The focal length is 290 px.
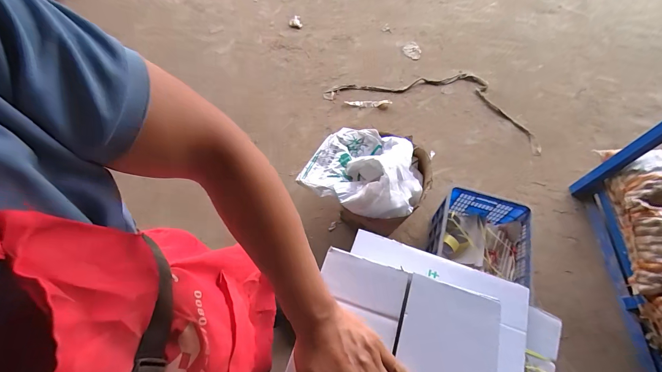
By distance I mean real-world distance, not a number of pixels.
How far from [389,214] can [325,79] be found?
132.7 centimetres

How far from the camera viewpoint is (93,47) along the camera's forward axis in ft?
0.740

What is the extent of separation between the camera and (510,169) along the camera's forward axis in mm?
1705

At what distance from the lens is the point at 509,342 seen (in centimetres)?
62.5

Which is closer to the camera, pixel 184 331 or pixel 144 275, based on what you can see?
pixel 144 275

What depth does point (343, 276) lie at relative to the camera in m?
0.436

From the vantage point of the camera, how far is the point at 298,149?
6.351 ft

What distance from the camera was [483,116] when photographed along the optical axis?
1919 millimetres

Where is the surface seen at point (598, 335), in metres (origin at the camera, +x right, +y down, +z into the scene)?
(1.140, 0.635, 1.255)

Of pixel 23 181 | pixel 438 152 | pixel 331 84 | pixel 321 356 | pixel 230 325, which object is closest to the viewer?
pixel 23 181

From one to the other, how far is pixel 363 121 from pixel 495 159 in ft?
2.723

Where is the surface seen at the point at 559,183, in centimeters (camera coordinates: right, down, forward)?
(129.0, -1.6, 166.7)

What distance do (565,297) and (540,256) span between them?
0.650ft

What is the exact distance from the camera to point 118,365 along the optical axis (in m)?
0.255

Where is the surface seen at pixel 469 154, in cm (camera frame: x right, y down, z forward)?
(82.7, -18.8, 175.9)

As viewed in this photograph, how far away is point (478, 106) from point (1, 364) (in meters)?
2.230

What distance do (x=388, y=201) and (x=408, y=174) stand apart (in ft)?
0.645

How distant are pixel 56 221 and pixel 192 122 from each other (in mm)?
143

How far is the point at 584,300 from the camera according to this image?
1344mm

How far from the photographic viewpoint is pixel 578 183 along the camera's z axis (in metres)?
1.573

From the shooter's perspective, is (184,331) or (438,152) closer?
(184,331)

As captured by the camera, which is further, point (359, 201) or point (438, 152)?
point (438, 152)

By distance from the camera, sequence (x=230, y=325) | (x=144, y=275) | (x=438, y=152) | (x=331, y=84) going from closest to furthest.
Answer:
(x=144, y=275) → (x=230, y=325) → (x=438, y=152) → (x=331, y=84)
